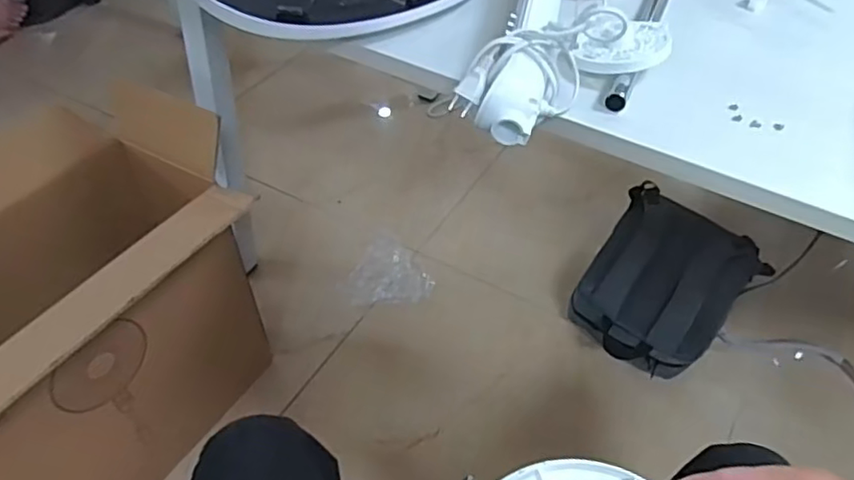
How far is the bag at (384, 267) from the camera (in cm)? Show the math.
Edges: (345, 283), (434, 283)
Real span ≈ 21.6 cm
Span in pixels = 434 − 345 = 89 px
Focal length ≈ 640 px
Depth = focal length × real span / span in pixels = 640 × 21.6 / 89 = 155.3 cm
